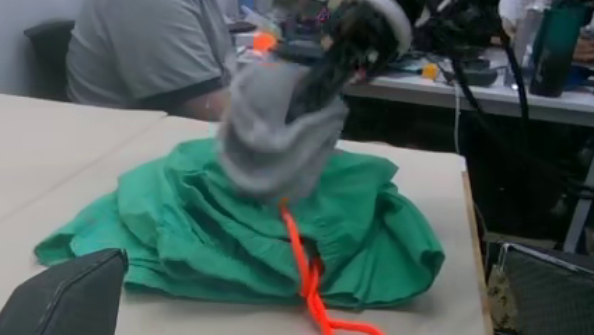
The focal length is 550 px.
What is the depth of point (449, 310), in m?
0.375
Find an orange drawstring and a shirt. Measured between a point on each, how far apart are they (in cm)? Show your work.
Orange drawstring: at (311, 269), depth ~ 36.7 cm
Shirt: at (152, 38), depth ~ 86.9 cm
Difference across the image ~ 37.3 cm
Depth difference = 86.9 - 36.7 = 50.2 cm
Total distance = sqrt(difference across the image**2 + depth difference**2) = sqrt(37.3**2 + 50.2**2) = 62.5 cm
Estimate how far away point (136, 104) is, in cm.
90.9
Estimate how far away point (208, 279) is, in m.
0.371
